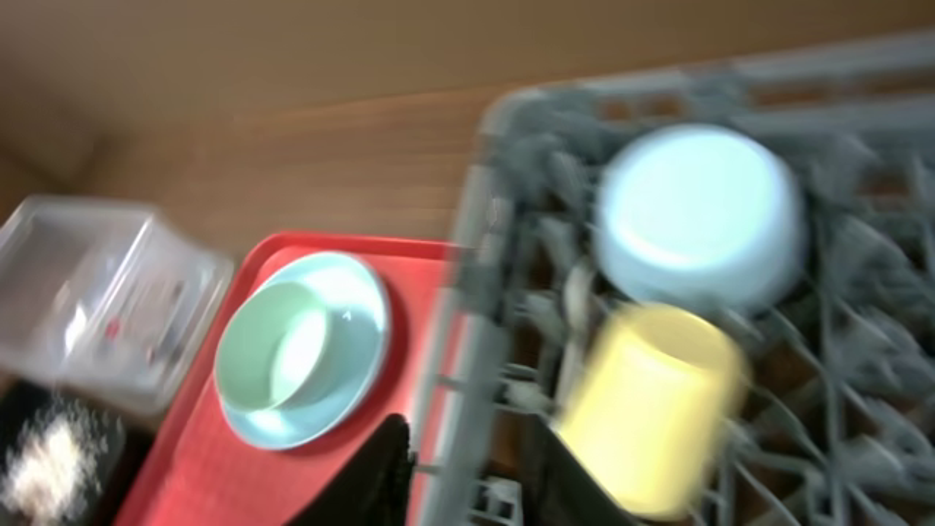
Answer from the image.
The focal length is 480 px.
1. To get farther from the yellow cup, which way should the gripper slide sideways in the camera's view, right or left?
left
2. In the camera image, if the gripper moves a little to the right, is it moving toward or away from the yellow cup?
toward
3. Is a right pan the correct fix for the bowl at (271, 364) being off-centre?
no
